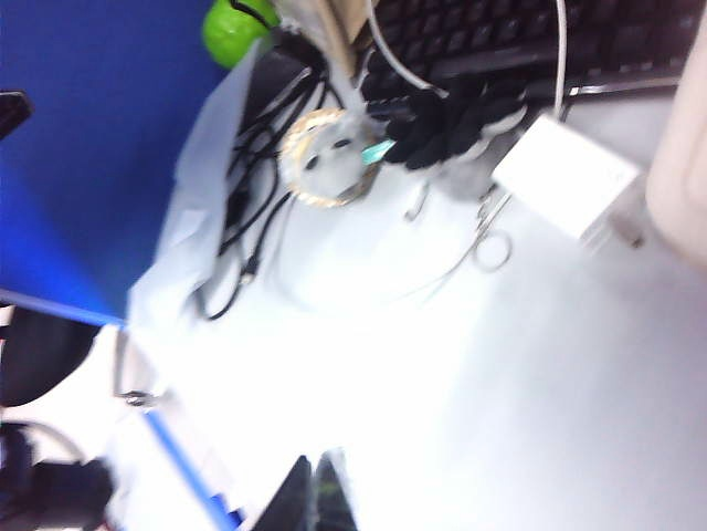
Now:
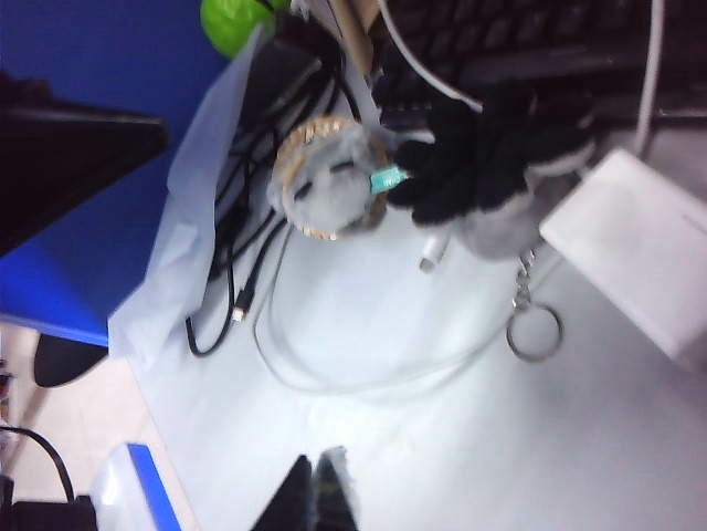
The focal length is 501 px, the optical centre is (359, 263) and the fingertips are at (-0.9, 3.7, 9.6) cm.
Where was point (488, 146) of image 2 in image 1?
[455, 118]
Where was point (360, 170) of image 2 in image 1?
[355, 147]
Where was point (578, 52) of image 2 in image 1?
[513, 52]
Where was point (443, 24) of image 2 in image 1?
[415, 36]
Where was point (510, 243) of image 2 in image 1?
[473, 188]
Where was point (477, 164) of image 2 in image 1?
[448, 129]
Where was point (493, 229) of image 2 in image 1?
[461, 174]
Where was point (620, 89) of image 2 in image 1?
[542, 76]
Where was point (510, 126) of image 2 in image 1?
[470, 103]
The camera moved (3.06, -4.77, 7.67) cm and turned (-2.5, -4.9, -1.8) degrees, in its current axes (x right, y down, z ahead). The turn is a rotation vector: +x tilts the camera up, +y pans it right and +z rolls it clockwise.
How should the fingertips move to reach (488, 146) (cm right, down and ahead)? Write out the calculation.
Match in image 1: (455, 118)
Lens distortion: small
With the camera's turn undone = (455, 118) rotated by (2.5, 4.9, 1.8) degrees = (507, 95)
Shift in y = 95 − 146 = -51 px
Pixels from centre = 95 − 263 = -168 px
Depth = (focal length × move down − pixels from centre × move ahead) / shift = (501 × (-4.77) − (-168) × 7.67) / (-51) = (-2389.77 − (-1288.56)) / (-51) = -1101.21 / (-51) = 21.6 cm
Right of the camera = (x − centre x) × depth / focal length = (488 − 359) × 21.6 / 501 = 5.6 cm
Down from the camera = (y − centre y) × depth / focal length = (146 − 263) × 21.6 / 501 = -5.0 cm
Offset = (right, down, depth) − fingertips = (5.6, -5.0, 21.6) − (-0.9, 3.7, 9.6) = (6.5, -8.7, 12.0) cm
Would the fingertips close on that exact spot? no
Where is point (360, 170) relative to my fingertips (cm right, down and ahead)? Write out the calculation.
Match in image 1: (355, 147)
Lens distortion: small
With the camera's turn undone = (355, 147) rotated by (2.5, 4.9, 1.8) degrees = (402, 124)
Shift in y = 124 − 170 = -46 px
Pixels from centre = 124 − 263 = -139 px
Depth = (focal length × move down − pixels from centre × move ahead) / shift = (501 × (-4.77) − (-139) × 7.67) / (-46) = (-2389.77 − (-1066.13)) / (-46) = -1323.64 / (-46) = 28.8 cm
Right of the camera = (x − centre x) × depth / focal length = (360 − 359) × 28.8 / 501 = 0.1 cm
Down from the camera = (y − centre y) × depth / focal length = (170 − 263) × 28.8 / 501 = -5.3 cm
Offset = (right, down, depth) − fingertips = (0.1, -5.3, 28.8) − (-0.9, 3.7, 9.6) = (1.0, -9.0, 19.2) cm
Would the fingertips close on that exact spot? no
